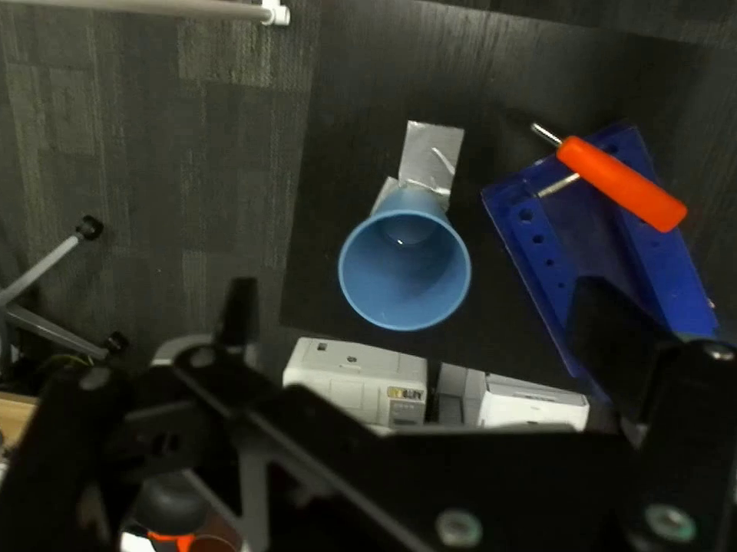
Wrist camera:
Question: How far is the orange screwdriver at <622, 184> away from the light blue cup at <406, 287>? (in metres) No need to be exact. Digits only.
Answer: 0.18

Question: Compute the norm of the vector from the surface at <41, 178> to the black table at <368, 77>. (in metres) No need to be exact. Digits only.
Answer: 1.33

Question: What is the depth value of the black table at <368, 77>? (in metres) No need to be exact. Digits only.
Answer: 0.45

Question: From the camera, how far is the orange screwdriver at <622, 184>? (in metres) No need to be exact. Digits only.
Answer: 0.32

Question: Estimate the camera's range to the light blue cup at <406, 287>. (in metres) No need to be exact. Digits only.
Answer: 0.44

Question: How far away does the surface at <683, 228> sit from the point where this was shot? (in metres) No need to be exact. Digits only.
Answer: 0.48

